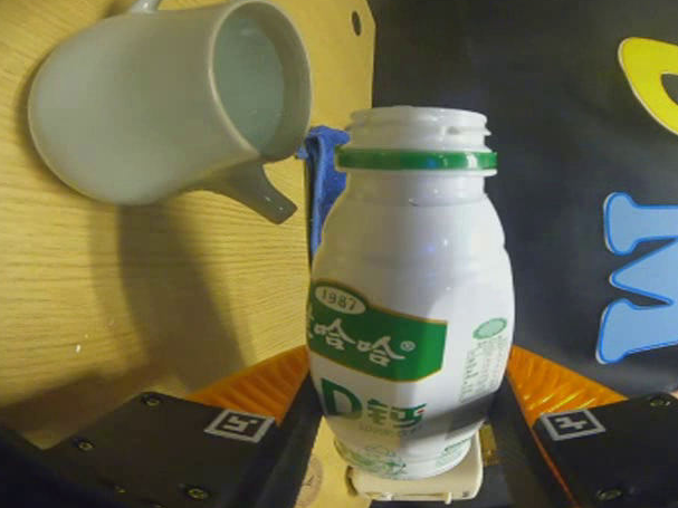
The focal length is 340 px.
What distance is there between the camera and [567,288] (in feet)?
1.374

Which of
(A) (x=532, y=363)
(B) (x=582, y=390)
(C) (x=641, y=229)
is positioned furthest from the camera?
(C) (x=641, y=229)

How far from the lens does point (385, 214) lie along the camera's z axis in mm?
78

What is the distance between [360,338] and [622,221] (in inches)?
21.13

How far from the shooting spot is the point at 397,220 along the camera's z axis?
77mm

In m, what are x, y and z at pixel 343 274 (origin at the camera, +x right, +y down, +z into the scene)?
(0.001, 0.006, 0.082)

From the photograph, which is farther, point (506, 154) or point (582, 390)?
point (506, 154)

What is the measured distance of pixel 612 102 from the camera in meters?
0.366

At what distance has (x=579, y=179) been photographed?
0.404 metres

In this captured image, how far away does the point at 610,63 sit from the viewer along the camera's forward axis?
351 millimetres

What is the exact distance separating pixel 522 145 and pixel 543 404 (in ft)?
1.559

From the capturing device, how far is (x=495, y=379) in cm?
9.3

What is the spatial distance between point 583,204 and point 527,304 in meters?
0.195

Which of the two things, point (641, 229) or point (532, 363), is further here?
point (641, 229)

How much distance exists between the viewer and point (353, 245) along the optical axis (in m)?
0.081

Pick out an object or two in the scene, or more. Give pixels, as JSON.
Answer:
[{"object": "table", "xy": [3, 274]}, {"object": "open teapot", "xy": [159, 106]}, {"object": "water bottle", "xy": [411, 296]}]

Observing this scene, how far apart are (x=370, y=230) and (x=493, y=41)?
59.9 centimetres

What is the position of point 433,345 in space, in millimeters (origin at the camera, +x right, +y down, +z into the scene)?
(23, 26, 78)
